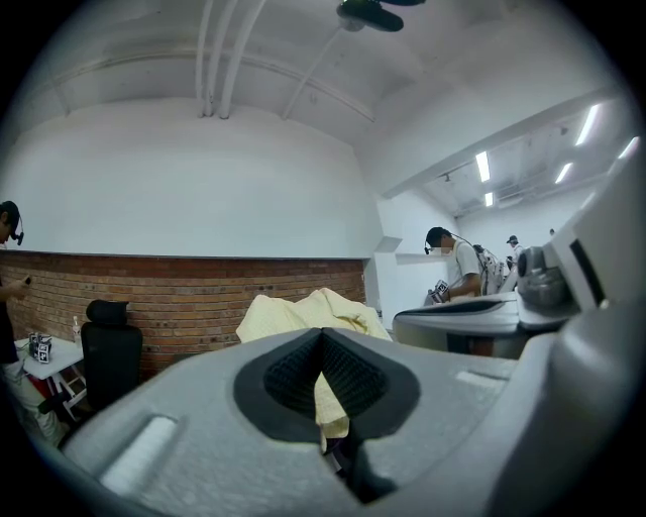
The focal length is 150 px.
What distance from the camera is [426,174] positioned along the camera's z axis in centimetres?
128.7

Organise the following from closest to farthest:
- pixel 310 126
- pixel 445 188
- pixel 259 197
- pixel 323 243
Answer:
pixel 259 197 < pixel 323 243 < pixel 310 126 < pixel 445 188

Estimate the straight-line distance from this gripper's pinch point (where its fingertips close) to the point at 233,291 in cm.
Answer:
118.1

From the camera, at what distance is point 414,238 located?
96.06 inches

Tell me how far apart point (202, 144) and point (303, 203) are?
41.62 inches

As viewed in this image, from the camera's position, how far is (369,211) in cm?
167.8

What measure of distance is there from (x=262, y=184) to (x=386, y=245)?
4.680ft

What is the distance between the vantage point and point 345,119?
153.4cm

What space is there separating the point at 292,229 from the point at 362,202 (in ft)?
3.38

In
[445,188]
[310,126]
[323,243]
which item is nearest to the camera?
[323,243]

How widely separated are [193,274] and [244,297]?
42.5 cm

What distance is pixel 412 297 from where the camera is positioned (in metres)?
2.20

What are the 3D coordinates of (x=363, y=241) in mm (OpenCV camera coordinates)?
(468, -151, 1685)

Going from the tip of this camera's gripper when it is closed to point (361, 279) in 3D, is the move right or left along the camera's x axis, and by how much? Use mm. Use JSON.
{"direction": "right", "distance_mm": 457}

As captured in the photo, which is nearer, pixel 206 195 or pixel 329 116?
pixel 206 195

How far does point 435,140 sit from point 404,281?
1872mm

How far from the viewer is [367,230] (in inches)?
66.97

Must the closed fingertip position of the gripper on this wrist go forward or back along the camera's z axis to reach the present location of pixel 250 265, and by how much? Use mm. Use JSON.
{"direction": "forward", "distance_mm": 1038}

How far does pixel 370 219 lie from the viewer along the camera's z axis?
1.67 metres

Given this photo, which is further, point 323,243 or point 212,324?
point 323,243

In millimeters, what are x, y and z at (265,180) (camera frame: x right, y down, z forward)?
(-488, -646, 1188)

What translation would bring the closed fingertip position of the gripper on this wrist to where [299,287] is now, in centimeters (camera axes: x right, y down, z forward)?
(-21.8, 23.6, 122.6)

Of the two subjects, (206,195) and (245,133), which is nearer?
(206,195)

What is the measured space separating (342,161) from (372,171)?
1.346ft

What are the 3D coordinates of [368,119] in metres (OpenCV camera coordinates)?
(0.597, -1.752, 1.529)

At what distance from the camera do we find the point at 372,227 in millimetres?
1645

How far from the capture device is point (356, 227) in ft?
5.46
